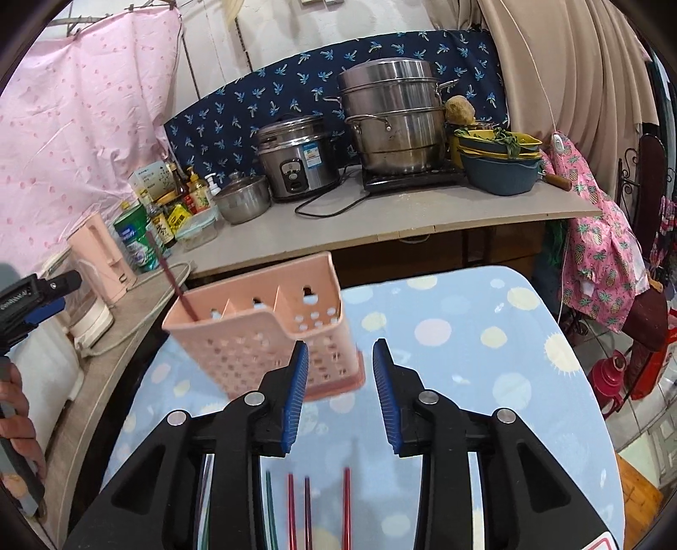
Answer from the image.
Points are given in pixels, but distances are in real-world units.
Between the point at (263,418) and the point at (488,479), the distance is 7.1 centimetres.
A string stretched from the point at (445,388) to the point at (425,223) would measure 34.5 centimetres.
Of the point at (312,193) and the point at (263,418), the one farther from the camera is the point at (312,193).
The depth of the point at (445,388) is 25.3 centimetres.
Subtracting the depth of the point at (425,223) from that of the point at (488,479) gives -44.7 centimetres.
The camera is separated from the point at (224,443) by 5.6 centimetres.
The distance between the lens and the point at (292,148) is 68.9 centimetres.
